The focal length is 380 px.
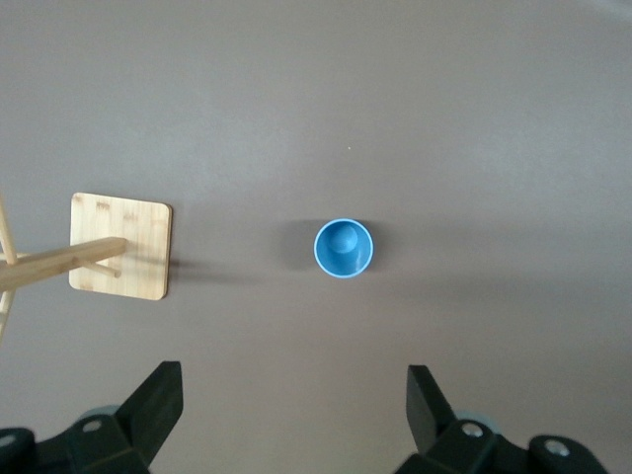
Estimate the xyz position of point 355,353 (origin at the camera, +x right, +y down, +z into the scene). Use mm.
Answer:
(60, 187, 639)

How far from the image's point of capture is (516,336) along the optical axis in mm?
625

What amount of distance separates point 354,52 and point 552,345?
56.6 cm

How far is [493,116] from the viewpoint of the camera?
581 mm

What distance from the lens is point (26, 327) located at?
25.81 inches

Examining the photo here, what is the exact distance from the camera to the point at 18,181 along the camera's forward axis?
621 mm

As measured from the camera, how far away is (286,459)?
67.1 centimetres

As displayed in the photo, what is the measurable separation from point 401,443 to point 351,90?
1.947ft

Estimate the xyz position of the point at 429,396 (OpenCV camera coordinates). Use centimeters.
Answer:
(3.6, 5.1, 12.6)

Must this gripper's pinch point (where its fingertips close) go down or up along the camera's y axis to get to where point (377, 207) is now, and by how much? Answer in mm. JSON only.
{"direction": "up", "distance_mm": 115}

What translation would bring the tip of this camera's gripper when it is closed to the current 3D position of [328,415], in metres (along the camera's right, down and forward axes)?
(0.026, 0.237, 0.492)

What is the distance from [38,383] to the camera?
0.669 m

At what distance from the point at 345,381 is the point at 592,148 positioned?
0.538 m

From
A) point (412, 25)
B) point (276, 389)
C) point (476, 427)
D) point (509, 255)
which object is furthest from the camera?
point (276, 389)

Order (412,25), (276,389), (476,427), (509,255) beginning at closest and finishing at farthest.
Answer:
1. (476,427)
2. (412,25)
3. (509,255)
4. (276,389)

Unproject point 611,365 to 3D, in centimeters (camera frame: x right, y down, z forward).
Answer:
(48.2, 20.5, 62.6)

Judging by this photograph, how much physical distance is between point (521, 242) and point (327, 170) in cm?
32.9

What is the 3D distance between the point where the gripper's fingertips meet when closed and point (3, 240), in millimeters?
393

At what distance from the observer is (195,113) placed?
0.597 metres

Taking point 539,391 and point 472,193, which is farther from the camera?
point 539,391

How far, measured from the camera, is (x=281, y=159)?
1.973ft

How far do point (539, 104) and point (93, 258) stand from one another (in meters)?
0.690

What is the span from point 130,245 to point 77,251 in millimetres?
119

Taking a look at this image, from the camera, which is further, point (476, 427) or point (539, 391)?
point (539, 391)

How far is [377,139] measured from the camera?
592mm

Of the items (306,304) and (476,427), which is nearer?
(476,427)

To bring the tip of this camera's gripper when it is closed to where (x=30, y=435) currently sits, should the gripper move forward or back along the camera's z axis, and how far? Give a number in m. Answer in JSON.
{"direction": "back", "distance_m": 0.056}
